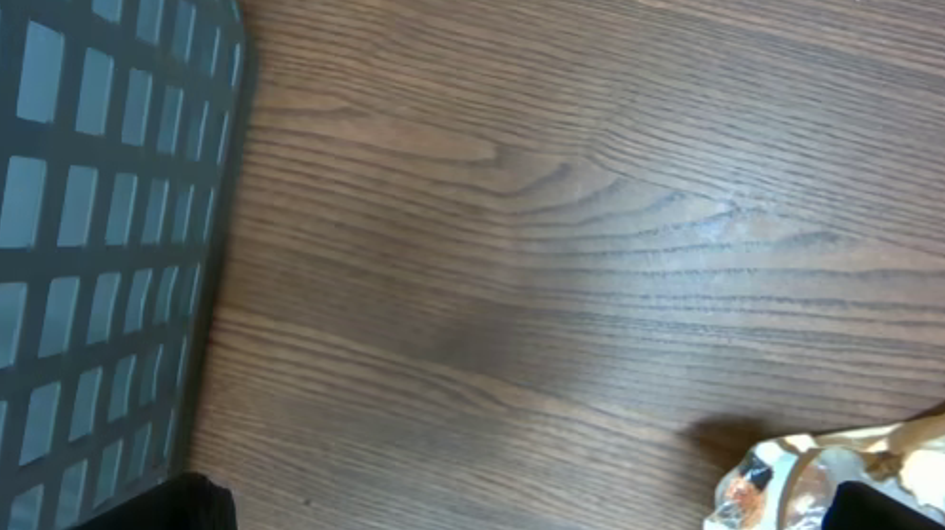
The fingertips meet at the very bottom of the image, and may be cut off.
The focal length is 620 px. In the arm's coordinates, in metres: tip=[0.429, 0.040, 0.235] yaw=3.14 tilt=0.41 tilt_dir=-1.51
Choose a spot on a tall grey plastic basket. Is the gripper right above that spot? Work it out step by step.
Tall grey plastic basket: at (80, 59)
Spot straight below the gripper: (530, 333)
Error right in the picture ~ -0.138 m
Error up in the picture ~ 0.100 m
Picture right, in the arm's axes = (cos(yaw), sin(yaw)) = (cos(3.14), sin(3.14)) = (-1.000, 0.002)
Picture up, in the arm's axes = (-sin(yaw), cos(yaw)) = (-0.002, -1.000)
Move = error right * picture right + error up * picture up = -0.138 * (-1.000, 0.002) + 0.100 * (-0.002, -1.000) = (0.138, -0.100) m
Goal = tip + move = (0.429, 0.040) + (0.138, -0.100) = (0.567, -0.060) m
Distance to move = sqrt(0.138**2 + (-0.100)**2) = 0.170 m
Lined up (within 0.02 m)? 0.170 >= 0.02, so no
